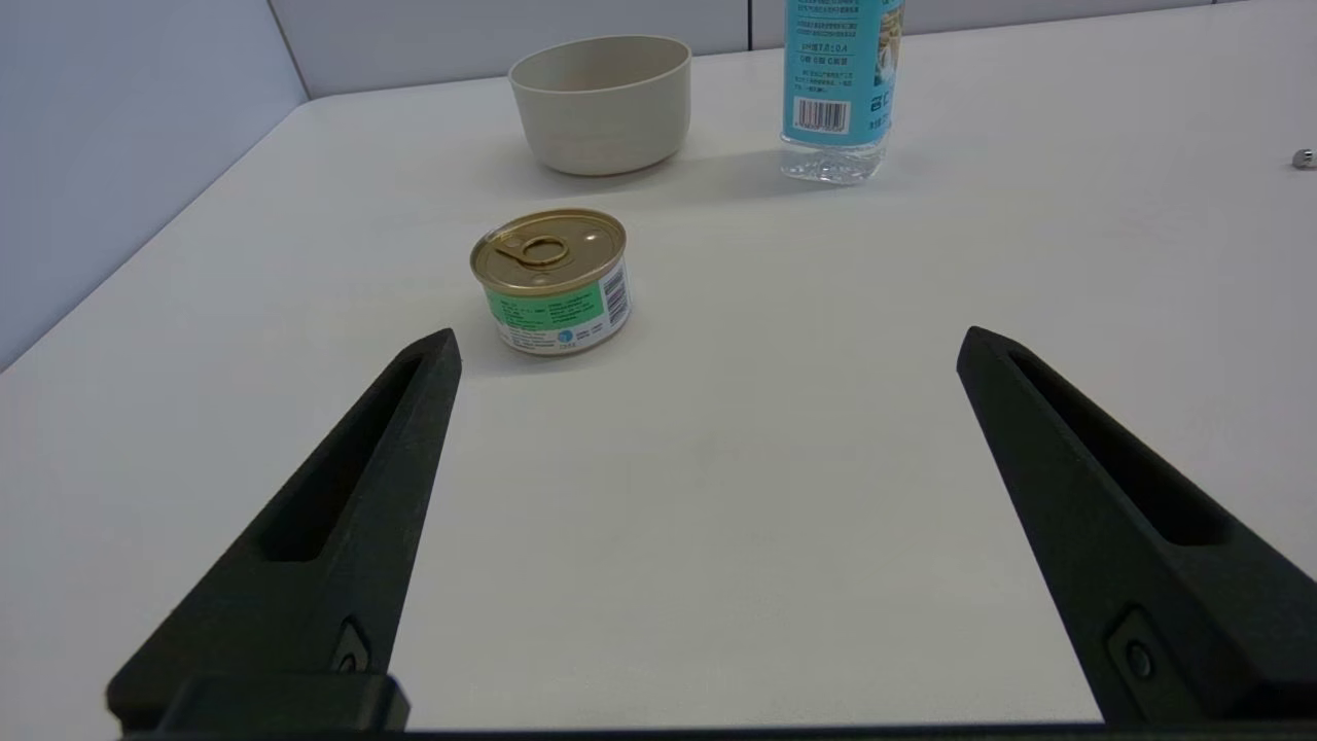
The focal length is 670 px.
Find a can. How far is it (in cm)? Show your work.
Location: (546, 260)
Opposite edges: (484, 287), (627, 277)
Size in pixels = √((627 − 484)² + (287 − 277)²) = 143 px
Real size ≈ 6.0 cm
Distance = focal length × real size / size in pixels = 670 × 6.0 / 143 = 28.1 cm
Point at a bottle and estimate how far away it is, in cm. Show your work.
Location: (844, 32)
Opposite edges: (784, 88), (892, 93)
Size in pixels = √((892 − 784)² + (93 − 88)²) = 108 px
Real size ≈ 5.8 cm
Distance = focal length × real size / size in pixels = 670 × 5.8 / 108 = 36.0 cm
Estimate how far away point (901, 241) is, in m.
0.336
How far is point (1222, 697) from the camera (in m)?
0.064
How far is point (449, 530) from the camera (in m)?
0.227
